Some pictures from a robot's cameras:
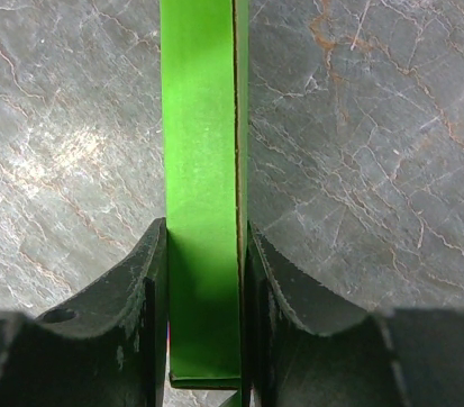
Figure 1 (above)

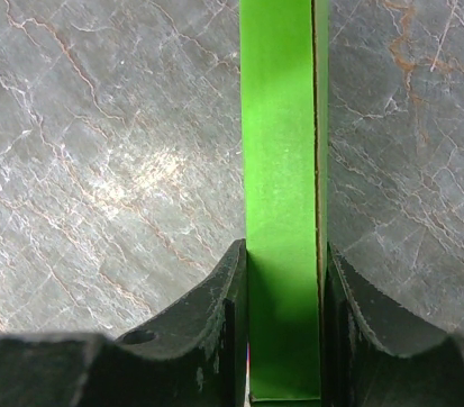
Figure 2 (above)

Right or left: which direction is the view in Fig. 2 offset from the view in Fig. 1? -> Left.
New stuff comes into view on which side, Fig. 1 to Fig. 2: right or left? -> Left.
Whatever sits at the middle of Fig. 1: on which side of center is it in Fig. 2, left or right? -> Right.
